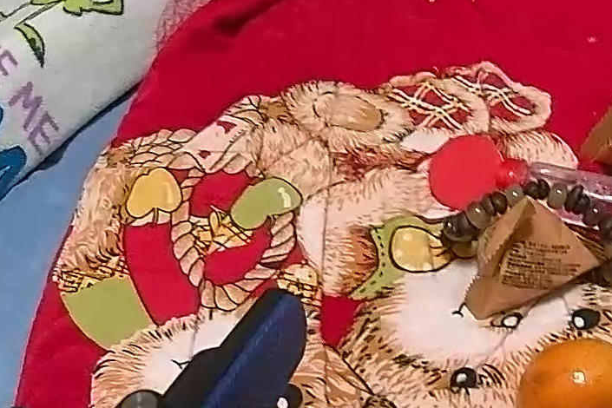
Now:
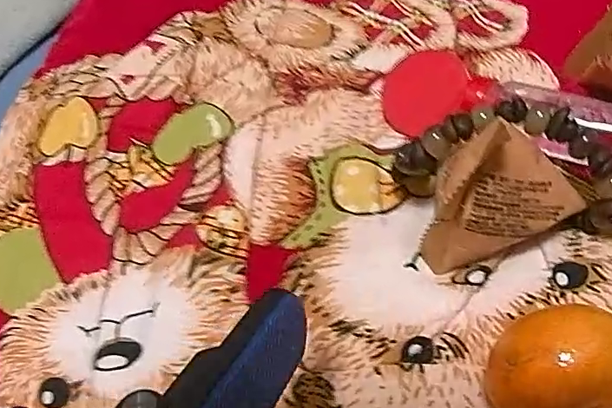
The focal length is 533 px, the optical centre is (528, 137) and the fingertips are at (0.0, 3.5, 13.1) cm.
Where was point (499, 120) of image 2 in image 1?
[527, 197]
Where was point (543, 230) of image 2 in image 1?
[564, 283]
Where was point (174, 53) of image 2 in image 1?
[244, 132]
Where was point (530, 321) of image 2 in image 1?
[551, 351]
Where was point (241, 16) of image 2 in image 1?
[300, 100]
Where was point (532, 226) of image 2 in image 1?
[555, 280]
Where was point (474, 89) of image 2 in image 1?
[506, 169]
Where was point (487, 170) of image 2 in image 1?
[518, 237]
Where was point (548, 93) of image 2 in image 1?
[567, 171]
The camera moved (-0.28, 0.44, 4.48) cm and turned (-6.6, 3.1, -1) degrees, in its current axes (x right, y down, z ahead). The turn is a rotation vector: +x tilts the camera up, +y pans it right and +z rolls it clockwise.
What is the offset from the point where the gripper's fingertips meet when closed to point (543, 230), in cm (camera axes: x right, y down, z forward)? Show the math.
Same point in image 1: (564, 283)
Lens distortion: too large to triangulate
Estimated depth ≈ 17.1 cm
Right of the camera = (x - centre x) · depth / focal length = (543 - 528) · 17.1 / 533 = 0.5 cm
Down from the camera = (y - centre y) · depth / focal length = (230 - 137) · 17.1 / 533 = 3.0 cm
From the fingertips = (right, down, depth) - fingertips = (0.5, 3.0, 17.1) - (0.0, 3.5, 13.1) = (0.5, -0.5, 4.0) cm
Would closing now pinch that exact spot? no
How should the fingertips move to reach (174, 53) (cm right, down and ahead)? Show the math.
Same point in image 1: (244, 132)
Lens distortion: too large to triangulate
Estimated depth ≈ 21.5 cm
Right of the camera ≈ -17.2 cm
Down from the camera ≈ -4.1 cm
From the fingertips = (right, down, depth) - fingertips = (-17.2, -4.1, 21.5) - (0.0, 3.5, 13.1) = (-17.2, -7.6, 8.4) cm
Would closing now pinch that exact spot? no
